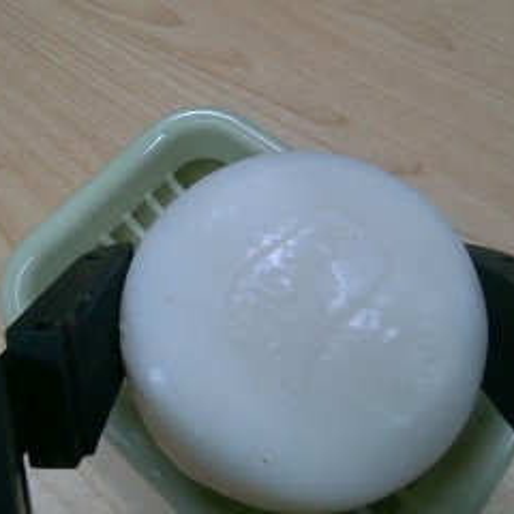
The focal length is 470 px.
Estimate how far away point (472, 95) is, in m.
0.175
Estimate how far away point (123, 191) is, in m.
0.130
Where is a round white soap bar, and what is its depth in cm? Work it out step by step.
Location: (307, 330)
Opposite edges: (123, 331), (485, 331)
Size in the image = 485 − 123 = 362 px
Physical size ≈ 5.8 cm
Depth = focal length × physical size ÷ size in the image = 470 × 5.8 ÷ 362 = 7.5 cm
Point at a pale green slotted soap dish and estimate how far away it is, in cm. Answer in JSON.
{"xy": [200, 140], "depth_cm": 13.7}
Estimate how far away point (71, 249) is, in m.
0.125
